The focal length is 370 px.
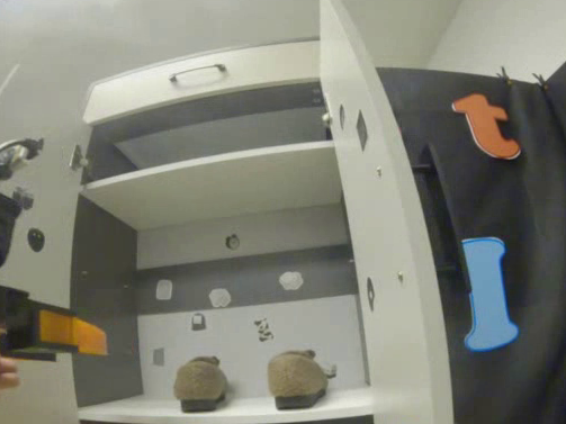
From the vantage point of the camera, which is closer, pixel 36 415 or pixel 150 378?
pixel 36 415

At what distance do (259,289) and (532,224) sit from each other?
788 mm

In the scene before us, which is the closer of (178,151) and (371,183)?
(371,183)

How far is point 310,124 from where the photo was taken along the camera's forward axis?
811 millimetres

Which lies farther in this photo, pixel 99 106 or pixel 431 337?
pixel 99 106

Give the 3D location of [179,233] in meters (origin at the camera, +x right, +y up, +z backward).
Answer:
(-0.246, -0.051, -0.834)

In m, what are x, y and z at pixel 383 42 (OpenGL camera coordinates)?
(0.651, 1.376, -2.185)

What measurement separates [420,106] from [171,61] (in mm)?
733

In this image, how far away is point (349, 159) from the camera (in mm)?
467

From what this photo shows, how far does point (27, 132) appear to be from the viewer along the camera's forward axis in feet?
1.55

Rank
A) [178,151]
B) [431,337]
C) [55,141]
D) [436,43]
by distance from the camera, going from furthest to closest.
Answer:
1. [436,43]
2. [178,151]
3. [55,141]
4. [431,337]

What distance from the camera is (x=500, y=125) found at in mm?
1005

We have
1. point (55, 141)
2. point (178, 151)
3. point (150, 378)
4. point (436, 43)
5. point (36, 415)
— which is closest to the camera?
point (36, 415)

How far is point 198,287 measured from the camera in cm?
77.8

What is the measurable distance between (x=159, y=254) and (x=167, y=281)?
0.254ft

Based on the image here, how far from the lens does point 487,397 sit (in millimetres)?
686

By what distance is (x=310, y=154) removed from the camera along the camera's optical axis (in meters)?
0.64

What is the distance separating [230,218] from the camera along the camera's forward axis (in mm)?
850

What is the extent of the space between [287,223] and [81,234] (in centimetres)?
45.5

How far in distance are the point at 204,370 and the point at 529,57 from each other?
69.59 inches

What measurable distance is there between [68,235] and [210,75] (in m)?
0.45

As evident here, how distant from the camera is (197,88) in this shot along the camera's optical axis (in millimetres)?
689

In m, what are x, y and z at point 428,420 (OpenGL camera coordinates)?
(0.097, -0.150, -0.185)
